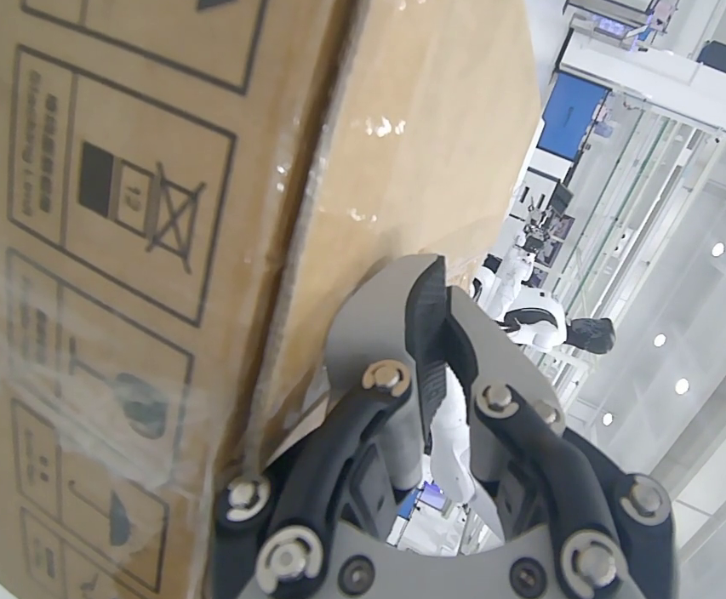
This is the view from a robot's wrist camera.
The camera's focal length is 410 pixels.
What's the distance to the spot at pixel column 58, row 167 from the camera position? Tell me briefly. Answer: The spot at pixel column 58, row 167 lies at roughly 77 mm from the camera.
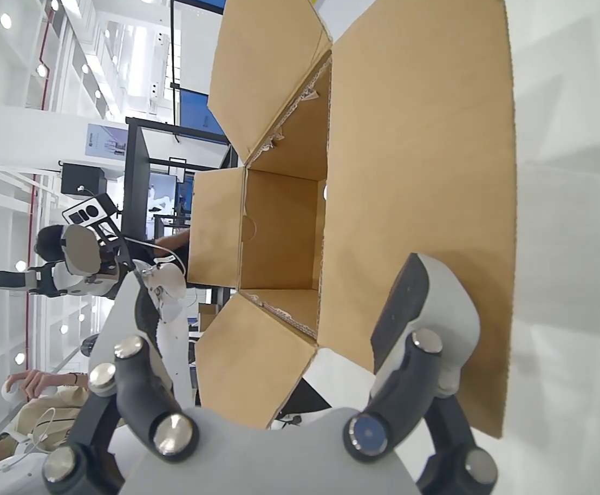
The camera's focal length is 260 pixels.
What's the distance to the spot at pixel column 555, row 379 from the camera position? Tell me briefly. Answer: The spot at pixel column 555, row 379 lies at roughly 190 mm from the camera.
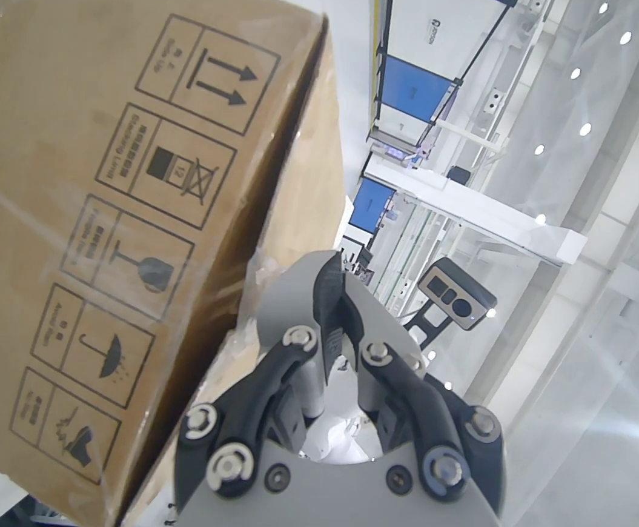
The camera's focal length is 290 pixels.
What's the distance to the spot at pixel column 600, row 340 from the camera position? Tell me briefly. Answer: The spot at pixel column 600, row 340 lies at roughly 3808 mm from the camera.
